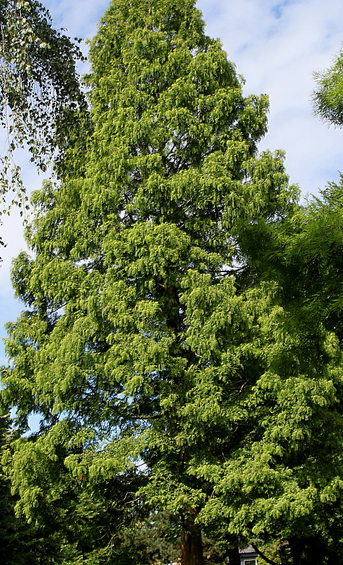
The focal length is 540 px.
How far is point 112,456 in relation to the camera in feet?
26.0

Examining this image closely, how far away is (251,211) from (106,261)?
2593 millimetres

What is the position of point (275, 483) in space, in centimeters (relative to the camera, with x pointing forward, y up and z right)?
(763, -285, 147)

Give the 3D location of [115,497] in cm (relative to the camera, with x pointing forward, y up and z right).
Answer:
(919, -369, -96)

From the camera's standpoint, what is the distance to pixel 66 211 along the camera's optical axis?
33.0 ft

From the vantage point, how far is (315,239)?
4927 millimetres

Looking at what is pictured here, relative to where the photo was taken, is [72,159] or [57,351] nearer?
[57,351]

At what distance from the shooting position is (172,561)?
24093 millimetres

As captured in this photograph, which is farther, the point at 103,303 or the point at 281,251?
the point at 103,303

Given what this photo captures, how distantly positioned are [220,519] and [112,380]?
259cm

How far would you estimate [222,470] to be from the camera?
306 inches

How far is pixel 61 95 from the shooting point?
8.06 meters

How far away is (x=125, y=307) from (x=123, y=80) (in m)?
4.68

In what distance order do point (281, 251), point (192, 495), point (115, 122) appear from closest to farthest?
point (281, 251), point (192, 495), point (115, 122)

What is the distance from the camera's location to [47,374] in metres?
8.54

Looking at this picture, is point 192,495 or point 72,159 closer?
point 192,495

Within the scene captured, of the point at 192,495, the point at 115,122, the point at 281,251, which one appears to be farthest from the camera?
the point at 115,122

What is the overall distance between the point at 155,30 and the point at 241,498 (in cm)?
911

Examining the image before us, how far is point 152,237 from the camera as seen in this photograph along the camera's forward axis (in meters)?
8.80

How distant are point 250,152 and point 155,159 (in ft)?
6.88

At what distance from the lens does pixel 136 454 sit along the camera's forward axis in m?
7.95

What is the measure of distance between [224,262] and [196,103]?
10.4ft

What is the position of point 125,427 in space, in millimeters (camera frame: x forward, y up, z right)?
(8807, -2389, -761)
